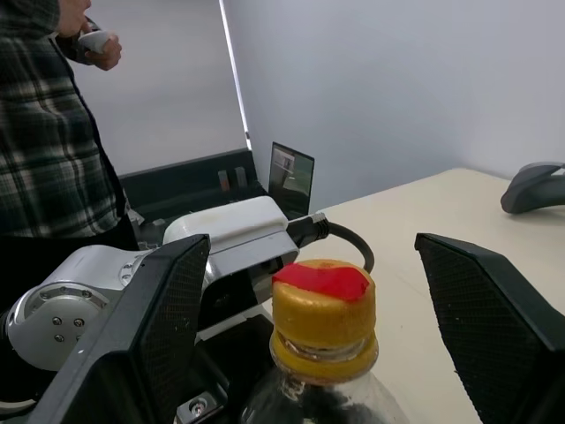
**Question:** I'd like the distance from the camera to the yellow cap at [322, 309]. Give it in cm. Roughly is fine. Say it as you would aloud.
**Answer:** eight centimetres

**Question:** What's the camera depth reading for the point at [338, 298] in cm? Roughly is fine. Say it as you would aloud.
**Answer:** nine centimetres

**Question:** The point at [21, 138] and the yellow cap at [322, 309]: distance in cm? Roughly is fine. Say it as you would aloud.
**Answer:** seventy-three centimetres

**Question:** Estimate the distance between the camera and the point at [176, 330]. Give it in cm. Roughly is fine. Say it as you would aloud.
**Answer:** seven centimetres

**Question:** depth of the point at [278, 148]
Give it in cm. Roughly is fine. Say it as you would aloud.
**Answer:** one hundred four centimetres

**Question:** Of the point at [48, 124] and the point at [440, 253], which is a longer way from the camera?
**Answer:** the point at [48, 124]

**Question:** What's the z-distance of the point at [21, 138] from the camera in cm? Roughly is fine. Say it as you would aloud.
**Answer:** sixty-three centimetres

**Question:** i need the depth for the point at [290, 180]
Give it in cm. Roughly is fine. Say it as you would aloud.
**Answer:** one hundred centimetres

